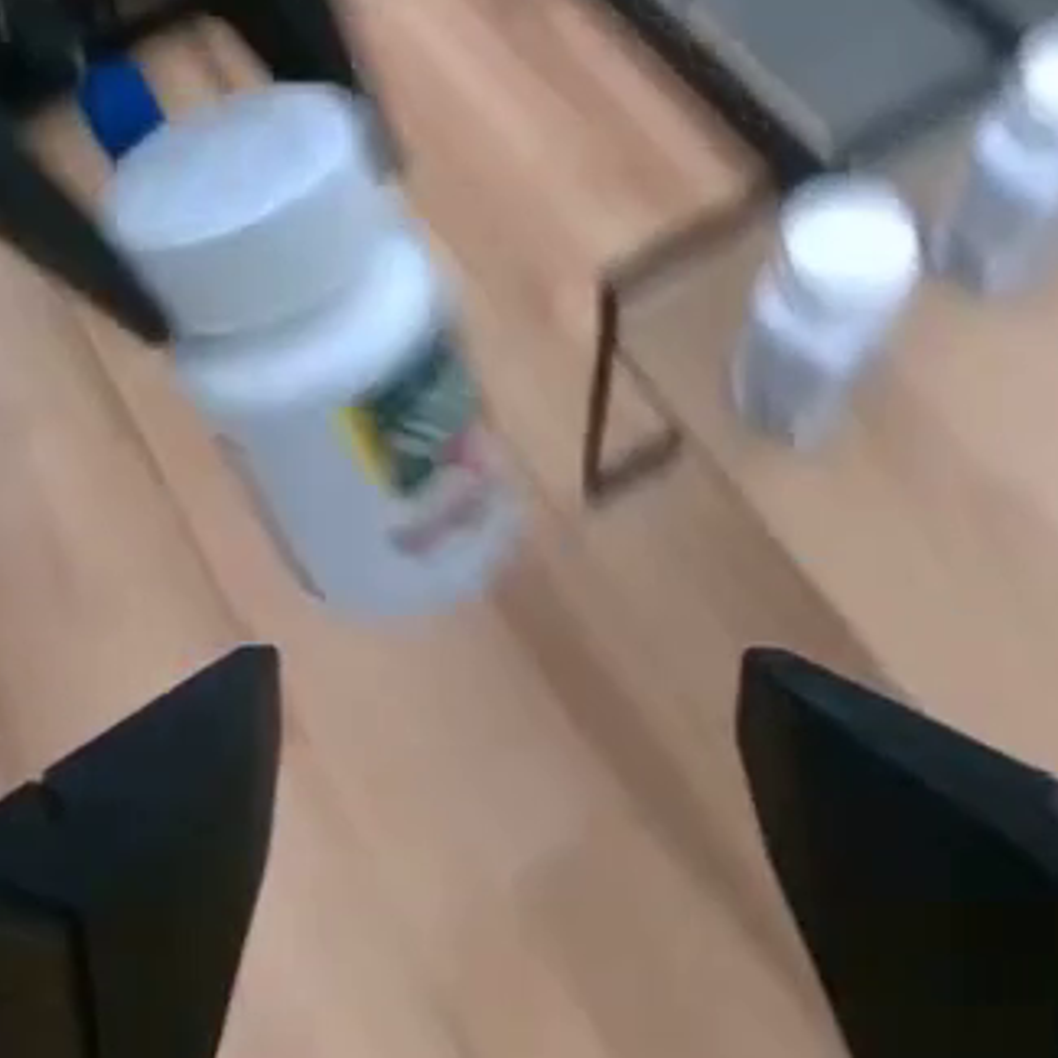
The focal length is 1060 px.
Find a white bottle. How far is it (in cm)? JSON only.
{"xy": [258, 222], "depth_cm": 14.7}
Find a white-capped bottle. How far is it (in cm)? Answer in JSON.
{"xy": [838, 275], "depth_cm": 31.0}
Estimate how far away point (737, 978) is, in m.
0.44
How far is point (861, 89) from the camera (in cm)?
174.3
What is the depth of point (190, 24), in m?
0.72
